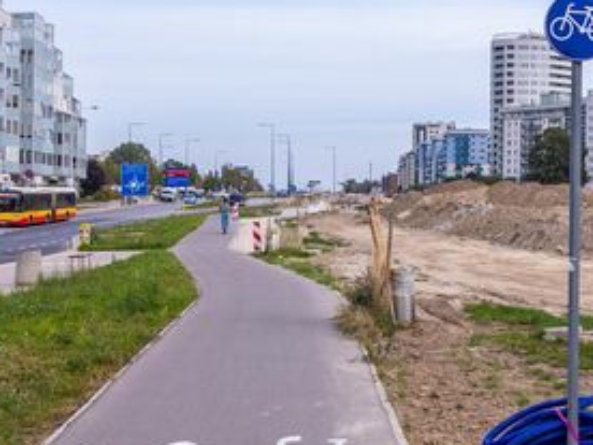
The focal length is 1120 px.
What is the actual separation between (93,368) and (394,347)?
13.7 feet

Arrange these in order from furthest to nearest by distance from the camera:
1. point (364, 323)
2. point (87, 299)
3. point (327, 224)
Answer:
point (327, 224) → point (87, 299) → point (364, 323)

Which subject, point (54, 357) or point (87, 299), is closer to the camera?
point (54, 357)

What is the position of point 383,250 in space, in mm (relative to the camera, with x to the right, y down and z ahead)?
(1353, 435, 17418)

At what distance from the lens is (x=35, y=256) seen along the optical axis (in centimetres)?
2515

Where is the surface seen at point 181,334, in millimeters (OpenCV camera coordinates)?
(-1520, 1501, 15505)

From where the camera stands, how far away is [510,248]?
4907 cm

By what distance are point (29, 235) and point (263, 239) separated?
22329 mm

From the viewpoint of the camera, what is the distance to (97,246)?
1637 inches

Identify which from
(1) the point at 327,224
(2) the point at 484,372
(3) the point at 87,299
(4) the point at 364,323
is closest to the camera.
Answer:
(2) the point at 484,372

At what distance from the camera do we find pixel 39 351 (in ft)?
43.9

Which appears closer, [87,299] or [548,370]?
[548,370]

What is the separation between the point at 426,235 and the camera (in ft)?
206

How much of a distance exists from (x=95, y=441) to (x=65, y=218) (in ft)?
233

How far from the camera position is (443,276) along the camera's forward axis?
1248 inches

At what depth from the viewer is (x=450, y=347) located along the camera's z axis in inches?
595

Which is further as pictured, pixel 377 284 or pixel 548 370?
pixel 377 284

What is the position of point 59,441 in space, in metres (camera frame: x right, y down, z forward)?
(-1.74, 1.63, 8.72)

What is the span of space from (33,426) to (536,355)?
681cm

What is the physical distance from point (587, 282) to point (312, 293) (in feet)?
31.7

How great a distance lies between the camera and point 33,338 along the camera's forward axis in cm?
1433

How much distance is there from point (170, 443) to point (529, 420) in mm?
2732

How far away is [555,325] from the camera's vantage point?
56.4 feet
